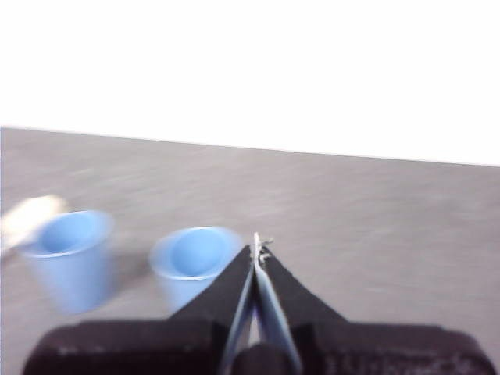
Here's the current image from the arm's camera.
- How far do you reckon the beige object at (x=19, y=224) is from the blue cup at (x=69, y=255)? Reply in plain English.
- Close to 22.4 cm.
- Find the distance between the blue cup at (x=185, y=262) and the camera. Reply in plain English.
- It's roughly 40.0 cm from the lens.
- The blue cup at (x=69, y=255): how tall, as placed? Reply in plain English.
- It stands 10.6 cm high.
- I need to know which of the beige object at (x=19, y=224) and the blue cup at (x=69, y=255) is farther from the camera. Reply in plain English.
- The beige object sits farther back.
